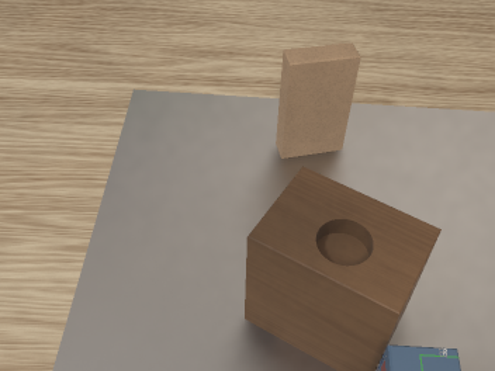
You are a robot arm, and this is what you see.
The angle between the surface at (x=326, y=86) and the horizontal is 90 deg.
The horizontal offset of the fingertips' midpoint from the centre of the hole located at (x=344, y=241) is 105 millimetres.
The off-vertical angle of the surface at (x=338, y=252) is 90 deg.
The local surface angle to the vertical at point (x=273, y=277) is 0 deg.
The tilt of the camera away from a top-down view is 42 deg.
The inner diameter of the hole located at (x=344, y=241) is 21 millimetres.
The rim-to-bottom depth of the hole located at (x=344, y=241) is 9 millimetres.
